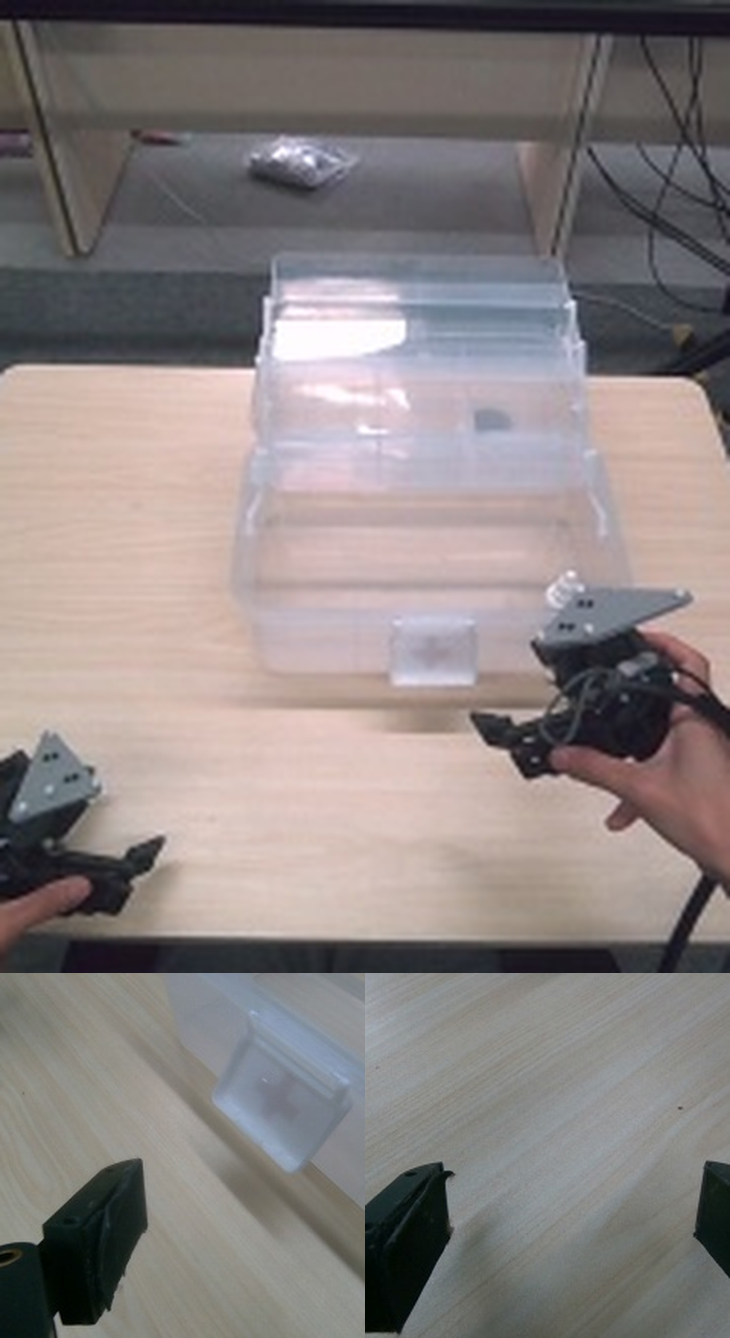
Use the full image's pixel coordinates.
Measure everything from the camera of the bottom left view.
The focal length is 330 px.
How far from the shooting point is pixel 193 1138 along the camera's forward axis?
0.796 feet

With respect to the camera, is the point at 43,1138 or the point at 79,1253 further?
the point at 43,1138

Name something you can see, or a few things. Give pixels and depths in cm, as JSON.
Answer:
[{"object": "latch", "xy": [282, 1110], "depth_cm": 16.8}]

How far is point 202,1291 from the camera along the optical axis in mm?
193

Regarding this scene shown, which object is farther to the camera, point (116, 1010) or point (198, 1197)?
point (116, 1010)

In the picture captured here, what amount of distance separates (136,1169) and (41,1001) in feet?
1.016

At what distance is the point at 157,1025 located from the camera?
0.989ft

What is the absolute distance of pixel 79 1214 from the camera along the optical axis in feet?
0.237

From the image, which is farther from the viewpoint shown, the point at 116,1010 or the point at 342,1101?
the point at 116,1010

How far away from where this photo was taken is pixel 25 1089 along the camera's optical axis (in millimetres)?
290

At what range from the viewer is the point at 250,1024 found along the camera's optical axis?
0.158 meters

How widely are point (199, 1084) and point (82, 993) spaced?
0.534ft

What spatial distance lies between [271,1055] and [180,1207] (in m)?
0.113

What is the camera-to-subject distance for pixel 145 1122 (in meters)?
0.256

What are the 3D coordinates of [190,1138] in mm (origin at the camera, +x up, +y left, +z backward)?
(13, -7, -243)

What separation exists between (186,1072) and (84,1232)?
8.73 inches

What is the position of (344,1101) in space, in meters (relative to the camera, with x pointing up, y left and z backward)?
(0.024, -0.070, -0.135)

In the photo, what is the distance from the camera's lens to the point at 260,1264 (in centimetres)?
19.5
